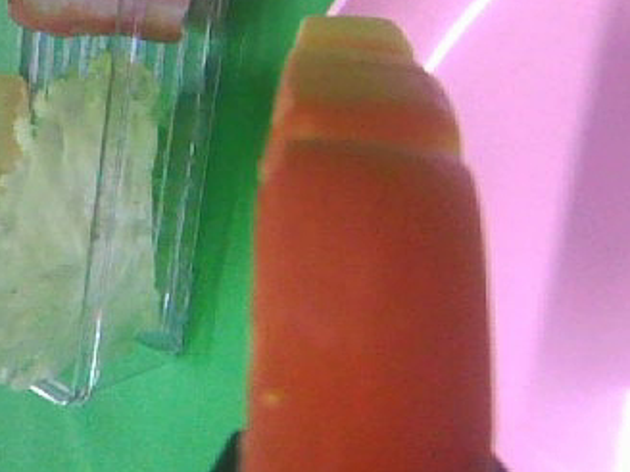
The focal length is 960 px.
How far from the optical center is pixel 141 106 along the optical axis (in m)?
0.306

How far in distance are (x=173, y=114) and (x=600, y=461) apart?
0.180 meters

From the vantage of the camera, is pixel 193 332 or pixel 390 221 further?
pixel 193 332

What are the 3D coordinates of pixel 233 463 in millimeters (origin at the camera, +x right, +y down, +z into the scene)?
(-9, 25, 105)

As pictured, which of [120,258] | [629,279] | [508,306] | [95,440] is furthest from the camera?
[95,440]

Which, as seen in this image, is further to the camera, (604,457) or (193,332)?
(193,332)

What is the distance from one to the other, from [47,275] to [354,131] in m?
0.212

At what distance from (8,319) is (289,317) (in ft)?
0.715

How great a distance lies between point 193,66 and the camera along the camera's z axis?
326mm

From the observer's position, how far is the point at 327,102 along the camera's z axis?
9.1 centimetres

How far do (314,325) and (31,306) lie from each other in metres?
0.222

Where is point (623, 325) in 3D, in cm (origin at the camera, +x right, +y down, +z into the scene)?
(7.7, 2.2, 24.0)

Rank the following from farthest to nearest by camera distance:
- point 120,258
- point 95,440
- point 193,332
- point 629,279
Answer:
point 95,440, point 193,332, point 120,258, point 629,279

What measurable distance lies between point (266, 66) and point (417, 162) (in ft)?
0.803

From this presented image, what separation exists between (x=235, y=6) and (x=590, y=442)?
18.2cm

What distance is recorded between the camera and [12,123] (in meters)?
0.392

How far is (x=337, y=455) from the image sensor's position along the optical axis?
0.240ft

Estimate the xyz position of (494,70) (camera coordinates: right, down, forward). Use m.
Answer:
(0.049, -0.045, 0.261)

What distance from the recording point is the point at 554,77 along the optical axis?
0.249 meters

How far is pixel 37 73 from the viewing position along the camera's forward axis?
394mm

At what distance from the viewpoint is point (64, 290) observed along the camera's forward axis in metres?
0.290

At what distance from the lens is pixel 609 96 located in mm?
240

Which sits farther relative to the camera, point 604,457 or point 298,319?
point 604,457
